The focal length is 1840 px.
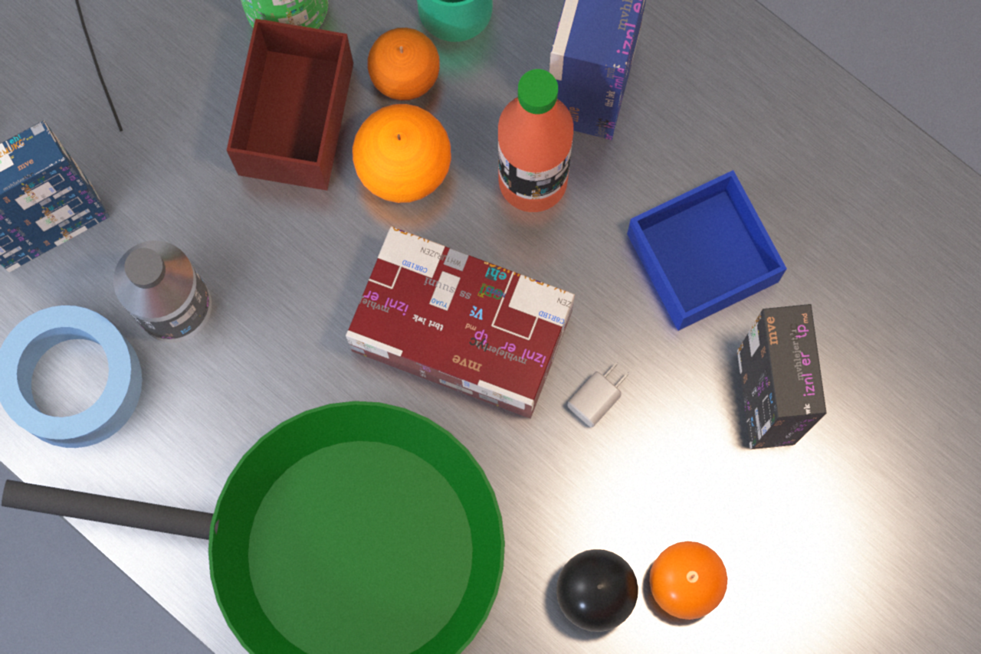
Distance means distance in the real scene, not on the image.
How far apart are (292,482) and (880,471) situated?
492mm

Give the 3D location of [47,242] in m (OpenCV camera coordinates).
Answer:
(-0.378, -0.072, 1.568)

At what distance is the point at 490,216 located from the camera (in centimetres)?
159.2

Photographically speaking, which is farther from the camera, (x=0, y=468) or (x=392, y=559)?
(x=0, y=468)

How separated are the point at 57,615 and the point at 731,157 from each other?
1.281 m

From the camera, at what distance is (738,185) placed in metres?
1.547

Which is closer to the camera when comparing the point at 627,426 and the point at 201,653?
the point at 627,426

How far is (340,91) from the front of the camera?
1.575m

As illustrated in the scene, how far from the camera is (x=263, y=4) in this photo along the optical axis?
1539mm

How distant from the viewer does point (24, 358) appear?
1531 mm

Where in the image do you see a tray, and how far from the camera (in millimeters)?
[706,250], 1581 millimeters

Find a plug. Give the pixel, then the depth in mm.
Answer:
(595, 397), 1532 mm

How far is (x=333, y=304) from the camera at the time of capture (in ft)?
5.171

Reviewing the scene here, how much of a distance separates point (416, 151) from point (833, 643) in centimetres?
53.2

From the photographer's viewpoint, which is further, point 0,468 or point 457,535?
point 0,468

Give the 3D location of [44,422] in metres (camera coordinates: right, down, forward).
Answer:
(-0.365, 0.078, 1.507)

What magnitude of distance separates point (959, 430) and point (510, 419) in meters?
0.378

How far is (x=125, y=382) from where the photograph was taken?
4.966ft

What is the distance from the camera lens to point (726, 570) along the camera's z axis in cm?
149.1
